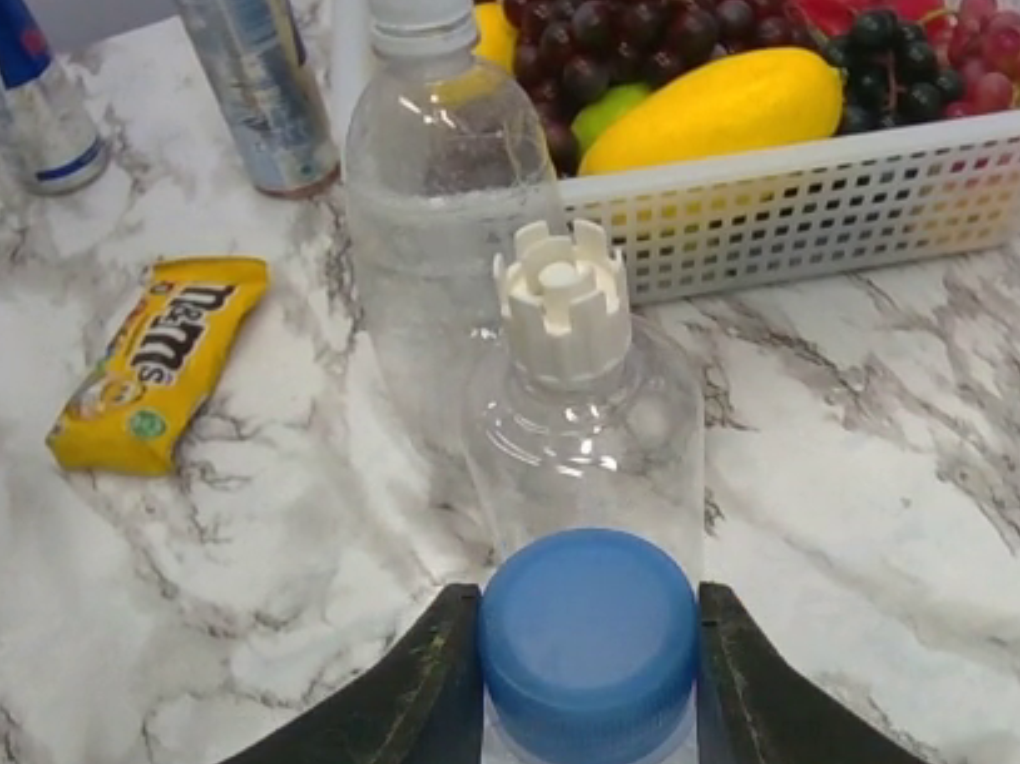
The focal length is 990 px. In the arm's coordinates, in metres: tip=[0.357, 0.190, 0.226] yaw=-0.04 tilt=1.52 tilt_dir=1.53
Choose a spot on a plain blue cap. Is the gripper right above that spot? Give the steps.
Plain blue cap: at (590, 612)
Where the gripper would land: (593, 611)
Error right in the image ≈ 0.001 m
Error up in the image ≈ -0.008 m
Image right, in the arm's axes = (cos(yaw), sin(yaw)) = (cos(-0.04), sin(-0.04)) = (0.999, -0.040)
Image up, in the arm's axes = (-sin(yaw), cos(yaw)) = (0.040, 0.999)
Move = error right * image right + error up * image up = 0.001 * (0.999, -0.040) + (-0.008) * (0.040, 0.999) = (0.001, -0.008) m
Goal = tip + move = (0.357, 0.190) + (0.001, -0.008) = (0.358, 0.182) m
Distance to move = sqrt(0.001^2 + (-0.008)^2) = 0.008 m
Lined up (within 0.02 m)? 0.008 < 0.02, so yes
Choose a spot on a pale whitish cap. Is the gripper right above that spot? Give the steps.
Pale whitish cap: at (562, 289)
Where the gripper would land: (593, 611)
Error right in the image ≈ -0.010 m
Error up in the image ≈ 0.101 m
Image right, in the arm's axes = (cos(yaw), sin(yaw)) = (cos(-0.04), sin(-0.04)) = (0.999, -0.040)
Image up, in the arm's axes = (-sin(yaw), cos(yaw)) = (0.040, 0.999)
Move = error right * image right + error up * image up = -0.010 * (0.999, -0.040) + 0.101 * (0.040, 0.999) = (-0.006, 0.101) m
Goal = tip + move = (0.357, 0.190) + (-0.006, 0.101) = (0.351, 0.291) m
Distance to move = sqrt((-0.006)^2 + 0.101^2) = 0.101 m
Lined up (within 0.02 m)? 0.101 >= 0.02, so no
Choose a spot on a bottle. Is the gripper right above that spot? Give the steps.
Bottle: at (585, 407)
Where the gripper would land: (593, 611)
Error right in the image ≈ -0.006 m
Error up in the image ≈ 0.093 m
Image right, in the arm's axes = (cos(yaw), sin(yaw)) = (cos(-0.04), sin(-0.04)) = (0.999, -0.040)
Image up, in the arm's axes = (-sin(yaw), cos(yaw)) = (0.040, 0.999)
Move = error right * image right + error up * image up = -0.006 * (0.999, -0.040) + 0.093 * (0.040, 0.999) = (-0.002, 0.093) m
Goal = tip + move = (0.357, 0.190) + (-0.002, 0.093) = (0.355, 0.283) m
Distance to move = sqrt((-0.002)^2 + 0.093^2) = 0.093 m
Lined up (within 0.02 m)? 0.093 >= 0.02, so no
